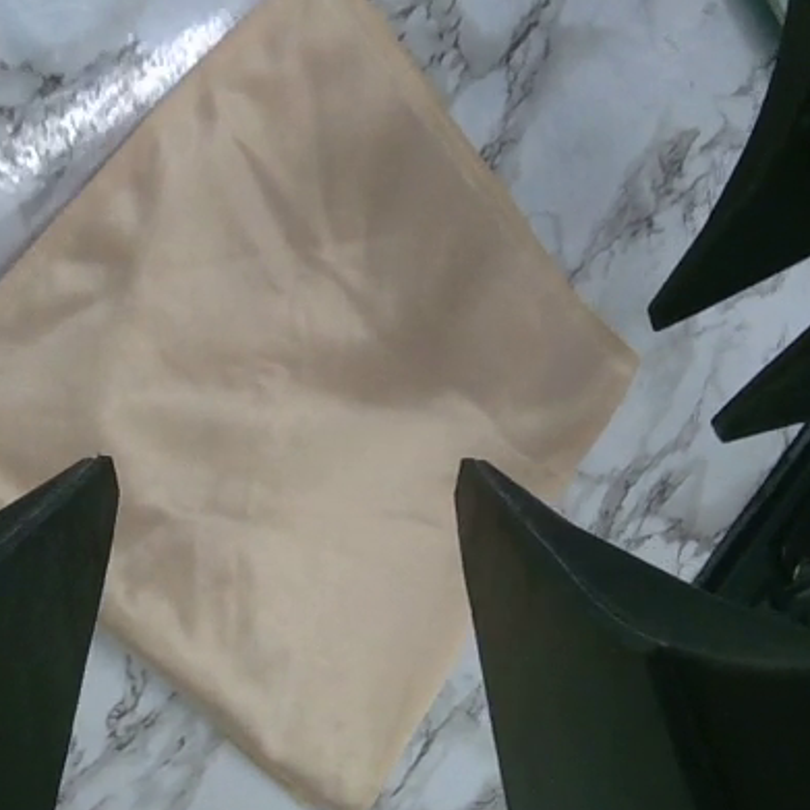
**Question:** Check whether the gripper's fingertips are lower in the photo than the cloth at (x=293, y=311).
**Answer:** Yes.

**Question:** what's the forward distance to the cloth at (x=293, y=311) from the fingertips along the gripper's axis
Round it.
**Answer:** 14 cm.

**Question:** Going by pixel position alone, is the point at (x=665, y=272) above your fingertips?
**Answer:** Yes.

